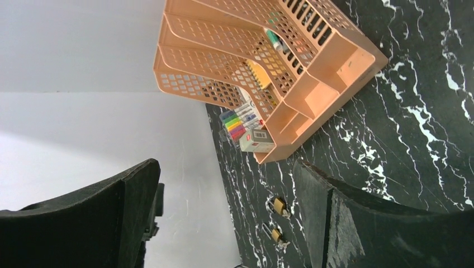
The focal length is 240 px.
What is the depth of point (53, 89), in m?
0.80
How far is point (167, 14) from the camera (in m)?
0.51
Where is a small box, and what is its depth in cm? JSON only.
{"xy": [255, 142], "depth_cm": 53.1}
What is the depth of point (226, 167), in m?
0.92
